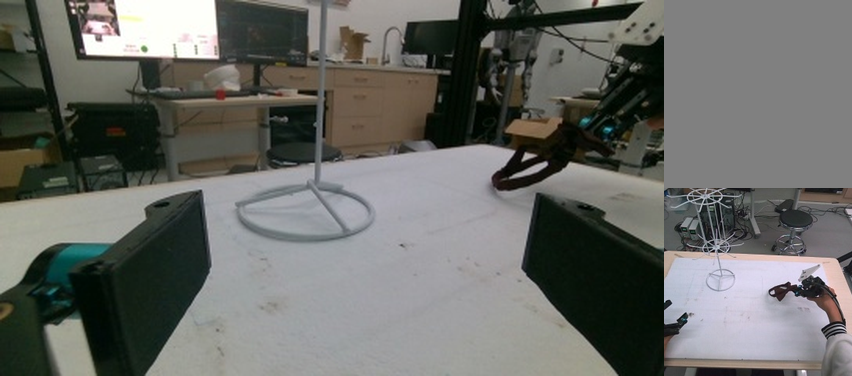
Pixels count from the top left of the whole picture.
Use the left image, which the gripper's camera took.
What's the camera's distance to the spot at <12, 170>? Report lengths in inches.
70.4
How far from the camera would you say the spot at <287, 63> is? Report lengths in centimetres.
198.9
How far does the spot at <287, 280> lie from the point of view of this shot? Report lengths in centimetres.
23.2
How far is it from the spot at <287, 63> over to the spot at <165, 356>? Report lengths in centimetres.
200.3
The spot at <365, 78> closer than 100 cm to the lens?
No
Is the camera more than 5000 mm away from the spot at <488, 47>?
No
